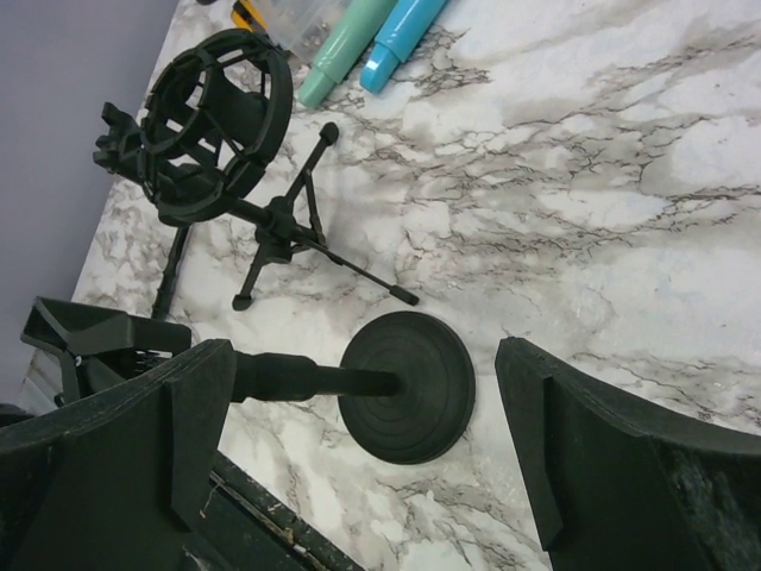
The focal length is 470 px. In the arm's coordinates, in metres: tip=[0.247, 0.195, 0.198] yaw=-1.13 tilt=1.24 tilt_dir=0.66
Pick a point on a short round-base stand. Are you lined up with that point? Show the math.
Short round-base stand: pixel (410, 427)
Spot straight below the gripper: (532, 388)
Gap right in the image ≈ -0.082 m
Gap up in the image ≈ -0.022 m
Image right, in the arm's axes = (cos(yaw), sin(yaw)) = (cos(-1.13), sin(-1.13)) = (0.427, -0.904)
Image up, in the arm's axes = (-sin(yaw), cos(yaw)) = (0.904, 0.427)
Move = gap right × image right + gap up × image up = -0.082 × (0.427, -0.904) + (-0.022) × (0.904, 0.427) = (-0.055, 0.065) m
Target = tip + move = (0.247, 0.195) + (-0.055, 0.065) = (0.192, 0.260) m
Length of the move = √((-0.055)² + 0.065²) = 0.085 m
Lined up (within 0.02 m)? 0.085 ≥ 0.02, so no
